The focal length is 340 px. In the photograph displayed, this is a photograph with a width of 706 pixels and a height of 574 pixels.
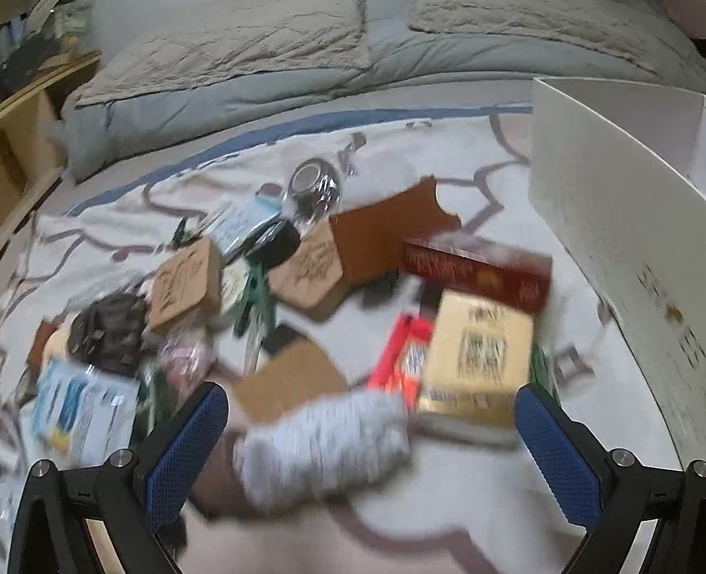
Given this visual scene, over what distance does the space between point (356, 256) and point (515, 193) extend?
6.91 inches

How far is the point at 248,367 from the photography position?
20.3 centimetres

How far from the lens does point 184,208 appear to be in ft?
1.128

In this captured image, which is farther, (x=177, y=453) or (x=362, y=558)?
(x=362, y=558)

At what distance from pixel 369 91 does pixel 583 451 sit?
0.680 meters

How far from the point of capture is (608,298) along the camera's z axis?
0.177 meters

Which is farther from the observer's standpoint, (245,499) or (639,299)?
(639,299)

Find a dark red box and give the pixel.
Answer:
[480, 267]

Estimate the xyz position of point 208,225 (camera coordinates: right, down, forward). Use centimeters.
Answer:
(-14.4, -6.1, 31.2)

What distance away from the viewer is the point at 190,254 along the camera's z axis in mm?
250

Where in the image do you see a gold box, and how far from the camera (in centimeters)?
(475, 355), 15.2 centimeters

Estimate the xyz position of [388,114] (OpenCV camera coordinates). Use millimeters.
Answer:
(43, -225, 399)

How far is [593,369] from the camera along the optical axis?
156mm

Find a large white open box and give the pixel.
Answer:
(672, 251)

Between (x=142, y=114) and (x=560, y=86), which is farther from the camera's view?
(x=142, y=114)

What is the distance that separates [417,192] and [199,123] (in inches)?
21.64

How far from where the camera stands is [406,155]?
1.054 ft

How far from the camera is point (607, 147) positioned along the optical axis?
140 millimetres

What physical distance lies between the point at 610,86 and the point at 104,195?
669 millimetres

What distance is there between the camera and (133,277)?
11.27 inches

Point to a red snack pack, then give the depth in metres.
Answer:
[403, 355], 0.186 metres
